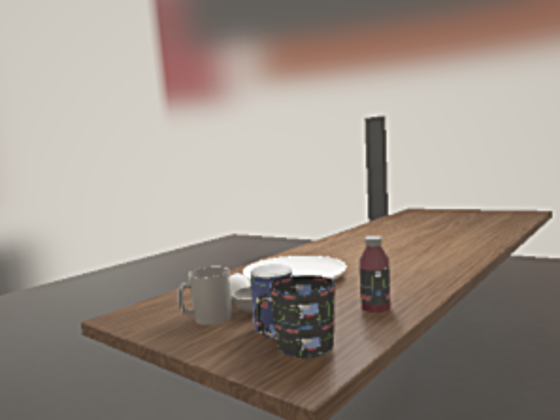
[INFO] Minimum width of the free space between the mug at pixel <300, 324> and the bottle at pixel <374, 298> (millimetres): 133
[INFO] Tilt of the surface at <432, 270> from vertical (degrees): 90
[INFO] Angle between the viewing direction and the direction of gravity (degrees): 83
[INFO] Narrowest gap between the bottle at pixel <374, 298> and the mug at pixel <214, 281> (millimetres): 247
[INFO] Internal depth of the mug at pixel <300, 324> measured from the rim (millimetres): 101
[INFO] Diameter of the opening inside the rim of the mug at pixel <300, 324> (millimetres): 97
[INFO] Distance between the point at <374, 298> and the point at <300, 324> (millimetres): 227
